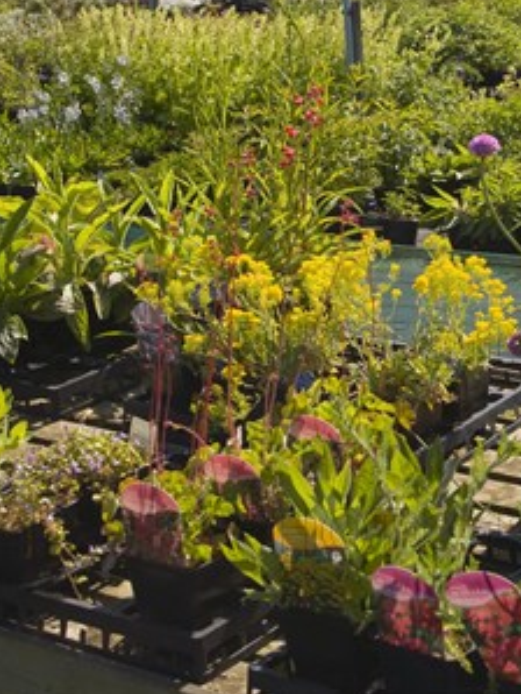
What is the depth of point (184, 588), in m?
2.102
